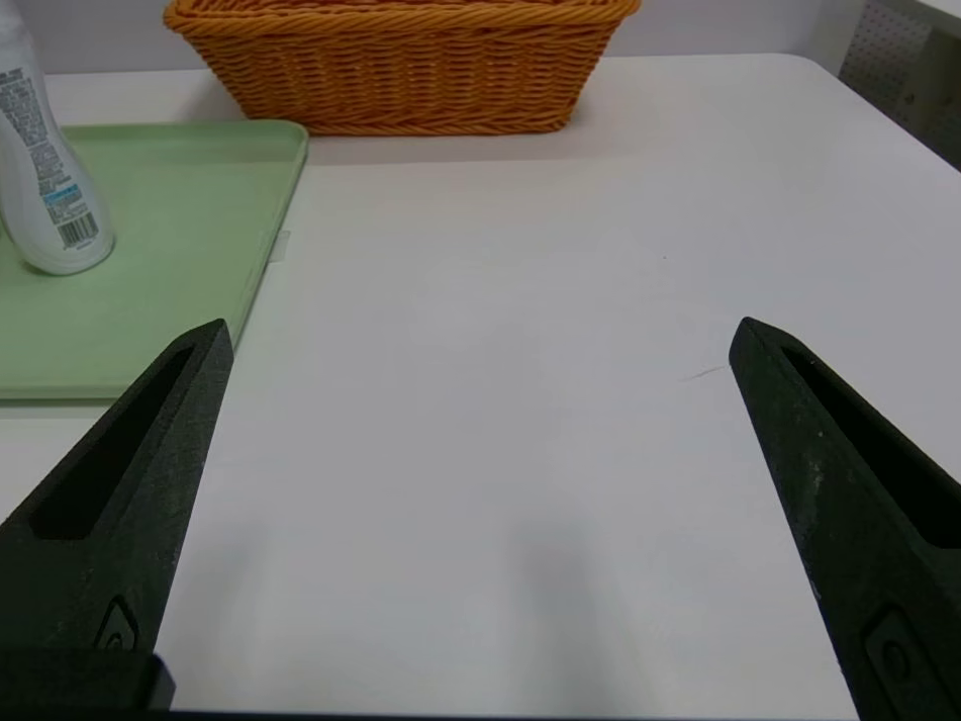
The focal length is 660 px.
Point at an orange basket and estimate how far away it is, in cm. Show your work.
Location: (352, 67)
Edge pixels: (210, 67), (592, 67)
Apparent span = 592 − 210 = 382 px
Physical span ≈ 24.2 cm
Distance from the camera = focal length × physical span ÷ apparent span = 660 × 24.2 ÷ 382 = 41.8 cm
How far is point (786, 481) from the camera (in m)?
0.099
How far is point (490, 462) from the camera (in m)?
0.238
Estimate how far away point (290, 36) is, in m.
0.385
